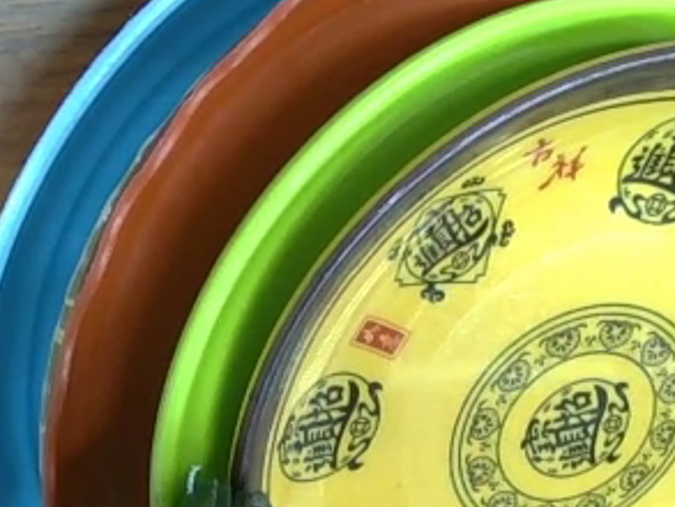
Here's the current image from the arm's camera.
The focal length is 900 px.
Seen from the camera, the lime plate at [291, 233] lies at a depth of 12.8 cm.
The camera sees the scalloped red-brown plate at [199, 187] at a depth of 12.8 cm.
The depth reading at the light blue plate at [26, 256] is 13.3 cm.
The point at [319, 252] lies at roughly 13.0 cm from the camera.
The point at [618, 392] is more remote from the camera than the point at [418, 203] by 3.8 cm.
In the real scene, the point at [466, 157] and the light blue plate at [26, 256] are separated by 6.6 cm, point to point.
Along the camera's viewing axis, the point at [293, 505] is 14.5 cm out.
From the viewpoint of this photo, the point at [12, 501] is 14.3 cm away.
